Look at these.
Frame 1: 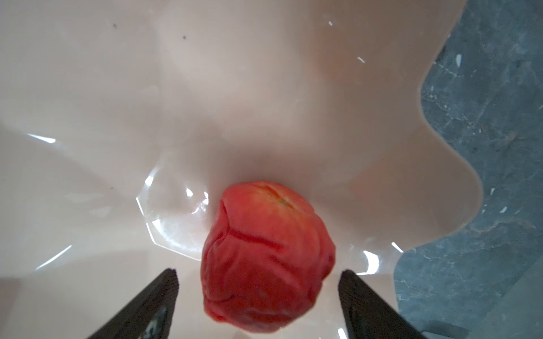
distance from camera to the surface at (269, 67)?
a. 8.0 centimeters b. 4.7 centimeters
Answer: a
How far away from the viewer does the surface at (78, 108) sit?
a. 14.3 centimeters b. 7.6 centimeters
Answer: b
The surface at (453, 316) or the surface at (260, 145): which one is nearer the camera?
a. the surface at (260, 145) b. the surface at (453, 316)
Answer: a
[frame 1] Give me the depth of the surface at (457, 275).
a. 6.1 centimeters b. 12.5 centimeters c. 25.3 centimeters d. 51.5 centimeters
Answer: c
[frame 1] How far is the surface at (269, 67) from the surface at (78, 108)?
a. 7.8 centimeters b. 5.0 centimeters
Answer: a
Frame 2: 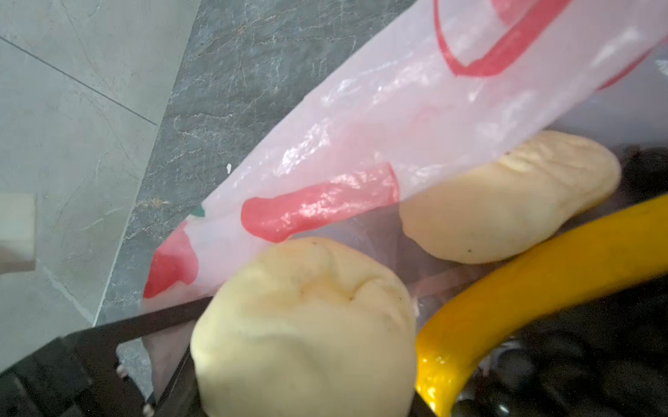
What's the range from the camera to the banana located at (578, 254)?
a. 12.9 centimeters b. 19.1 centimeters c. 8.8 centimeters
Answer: a
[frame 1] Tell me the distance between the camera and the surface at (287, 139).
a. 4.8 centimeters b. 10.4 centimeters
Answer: b
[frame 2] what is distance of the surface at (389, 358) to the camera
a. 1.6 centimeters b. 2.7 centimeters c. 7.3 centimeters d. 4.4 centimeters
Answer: c
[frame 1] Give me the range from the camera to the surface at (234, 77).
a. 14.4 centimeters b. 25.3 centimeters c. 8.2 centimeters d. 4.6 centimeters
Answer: c
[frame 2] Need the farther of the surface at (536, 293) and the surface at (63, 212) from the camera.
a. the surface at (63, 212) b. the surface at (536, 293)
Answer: a
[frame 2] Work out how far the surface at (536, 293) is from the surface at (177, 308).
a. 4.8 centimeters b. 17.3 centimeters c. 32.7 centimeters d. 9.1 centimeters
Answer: b
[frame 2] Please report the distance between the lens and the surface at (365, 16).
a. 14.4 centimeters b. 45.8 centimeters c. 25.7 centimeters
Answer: c
